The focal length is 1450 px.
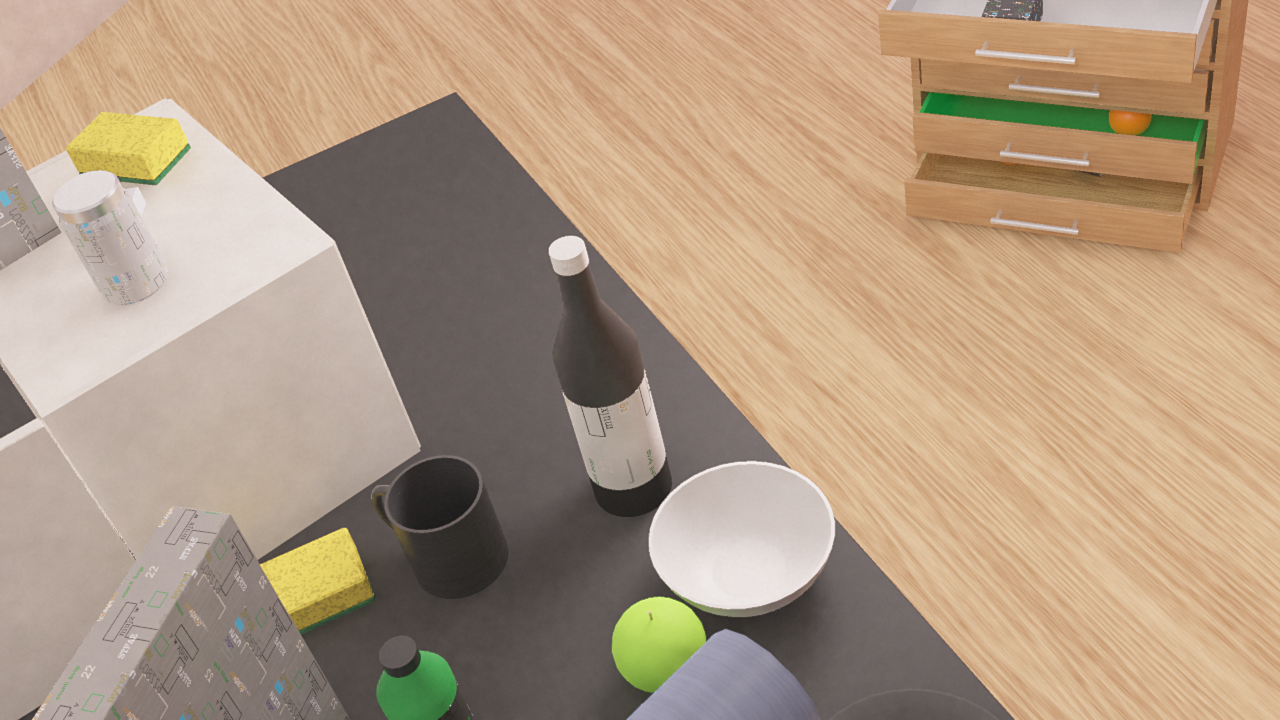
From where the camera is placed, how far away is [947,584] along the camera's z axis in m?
2.250

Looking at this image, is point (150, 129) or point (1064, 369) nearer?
point (150, 129)

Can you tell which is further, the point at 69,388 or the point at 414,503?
the point at 414,503

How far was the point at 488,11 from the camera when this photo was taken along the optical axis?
3.782 meters

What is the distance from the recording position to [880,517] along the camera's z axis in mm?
2367

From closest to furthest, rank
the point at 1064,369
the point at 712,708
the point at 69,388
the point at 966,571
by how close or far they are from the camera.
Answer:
the point at 712,708 → the point at 69,388 → the point at 966,571 → the point at 1064,369

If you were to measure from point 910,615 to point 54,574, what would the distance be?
743 millimetres

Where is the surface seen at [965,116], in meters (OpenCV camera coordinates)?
(0.647, -0.484, 2.889)

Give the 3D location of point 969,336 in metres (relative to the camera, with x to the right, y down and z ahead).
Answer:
(0.595, -0.042, 2.625)

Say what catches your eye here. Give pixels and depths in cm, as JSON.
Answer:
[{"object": "sponge", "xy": [320, 580], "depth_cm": 133.7}, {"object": "jar", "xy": [110, 237], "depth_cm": 123.5}]

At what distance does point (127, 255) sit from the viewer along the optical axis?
1.253m

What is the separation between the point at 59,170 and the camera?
4.833 ft

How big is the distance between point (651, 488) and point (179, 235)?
1.633 ft

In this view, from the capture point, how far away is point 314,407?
1372 millimetres

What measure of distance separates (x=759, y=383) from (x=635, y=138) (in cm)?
85.1

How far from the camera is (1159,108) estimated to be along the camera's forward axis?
103.28 inches

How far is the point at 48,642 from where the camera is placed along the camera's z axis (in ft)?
4.275

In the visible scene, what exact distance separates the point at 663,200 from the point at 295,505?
1.769m
